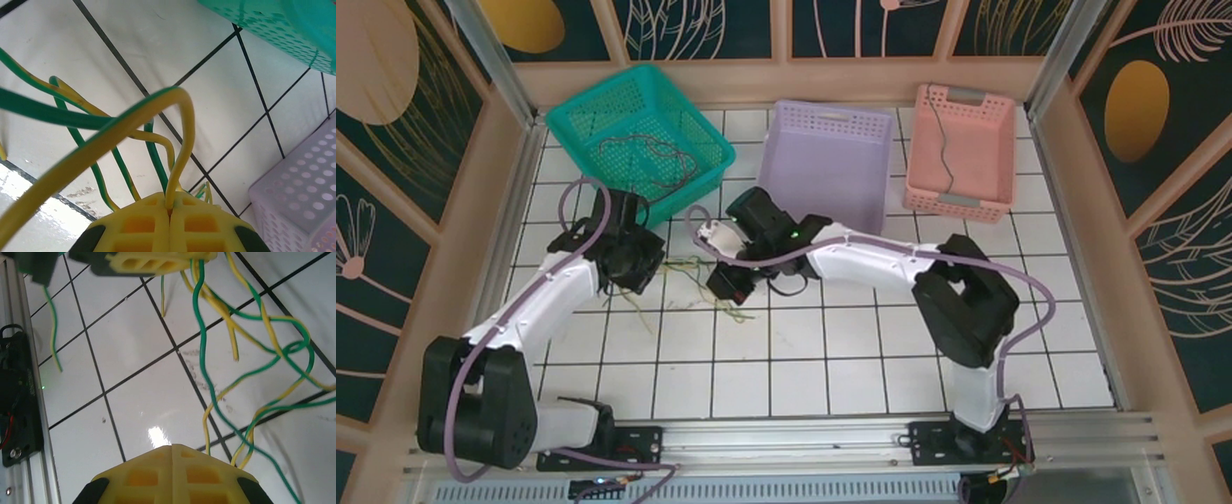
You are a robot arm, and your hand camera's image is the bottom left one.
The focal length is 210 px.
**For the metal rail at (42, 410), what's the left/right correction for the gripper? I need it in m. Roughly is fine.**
0.17 metres to the left

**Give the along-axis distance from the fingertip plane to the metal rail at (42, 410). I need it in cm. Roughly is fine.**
about 17 centimetres

